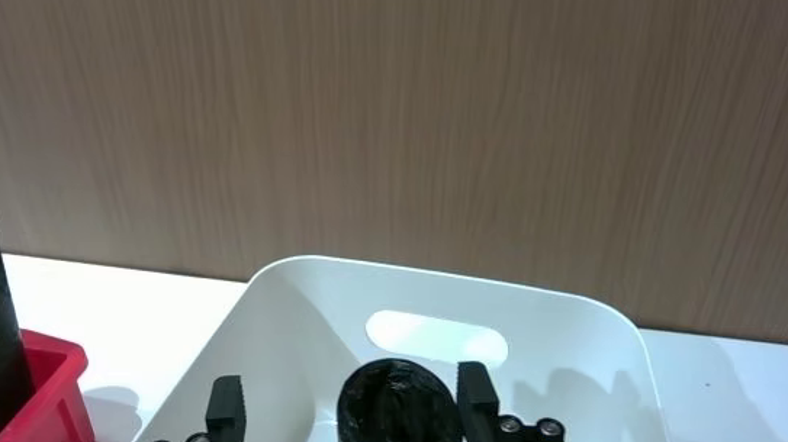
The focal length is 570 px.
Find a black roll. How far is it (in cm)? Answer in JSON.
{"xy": [399, 429], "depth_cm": 14.4}
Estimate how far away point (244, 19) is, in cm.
37.9
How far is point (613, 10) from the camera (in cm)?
32.8
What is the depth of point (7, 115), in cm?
46.3
